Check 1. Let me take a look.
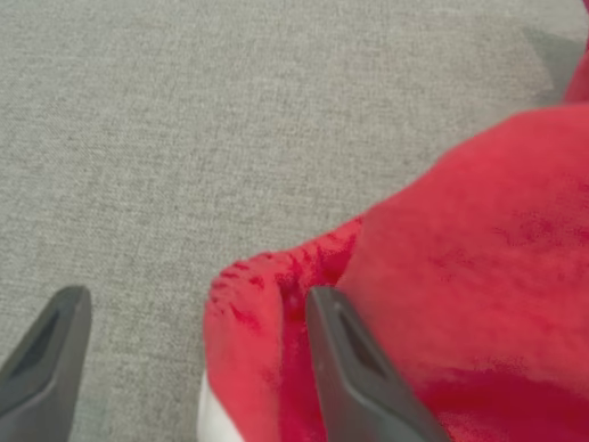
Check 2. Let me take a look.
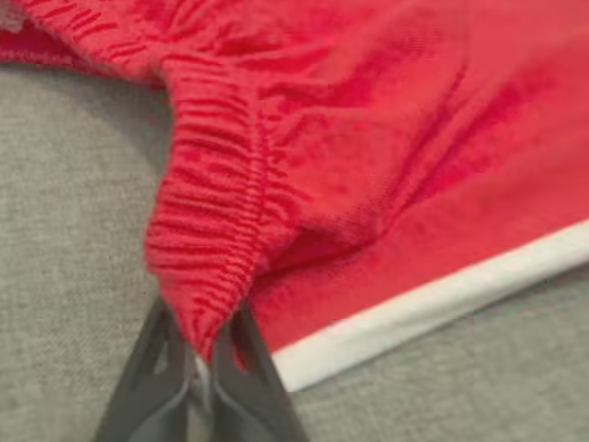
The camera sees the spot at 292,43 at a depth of 139 mm.
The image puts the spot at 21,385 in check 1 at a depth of 73 mm.
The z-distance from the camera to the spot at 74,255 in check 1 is 142 mm.
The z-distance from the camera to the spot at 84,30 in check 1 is 222 mm.
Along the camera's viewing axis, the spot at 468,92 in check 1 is 202 mm out.
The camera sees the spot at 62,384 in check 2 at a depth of 79 mm.
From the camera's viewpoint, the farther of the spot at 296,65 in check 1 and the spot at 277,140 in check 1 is the spot at 296,65 in check 1.
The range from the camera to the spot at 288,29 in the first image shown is 228 mm.
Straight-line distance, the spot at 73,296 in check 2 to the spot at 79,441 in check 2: 26 mm.
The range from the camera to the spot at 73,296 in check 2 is 91 mm.
